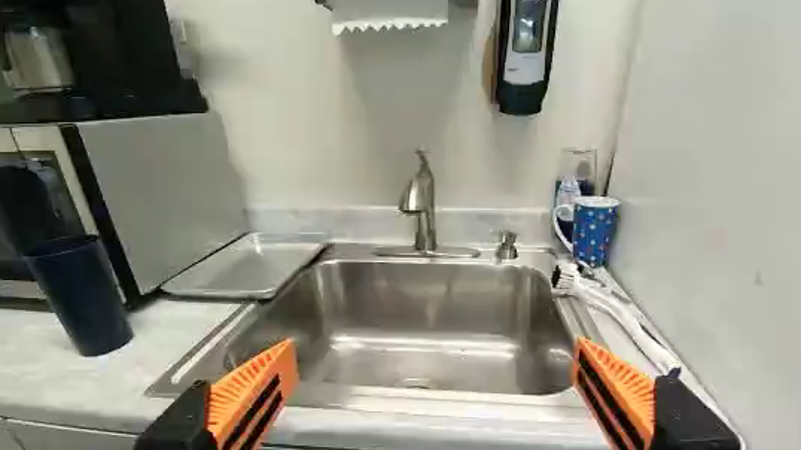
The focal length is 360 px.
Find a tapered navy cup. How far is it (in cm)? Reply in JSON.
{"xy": [79, 300], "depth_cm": 49.2}
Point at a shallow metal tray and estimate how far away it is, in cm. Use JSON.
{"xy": [252, 268], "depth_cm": 80.0}
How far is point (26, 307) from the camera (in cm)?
65.3
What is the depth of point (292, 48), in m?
0.804
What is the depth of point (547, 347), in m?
0.658
